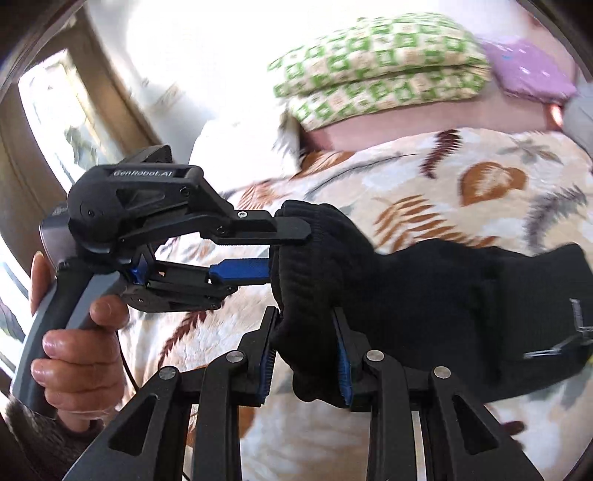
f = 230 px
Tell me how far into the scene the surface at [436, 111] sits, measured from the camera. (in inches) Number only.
14.8
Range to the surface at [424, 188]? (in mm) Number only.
309
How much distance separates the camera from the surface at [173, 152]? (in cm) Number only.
109.0
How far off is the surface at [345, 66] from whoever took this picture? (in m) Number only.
0.319
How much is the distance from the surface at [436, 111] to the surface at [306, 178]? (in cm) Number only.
35.9
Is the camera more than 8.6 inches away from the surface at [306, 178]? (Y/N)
Y.
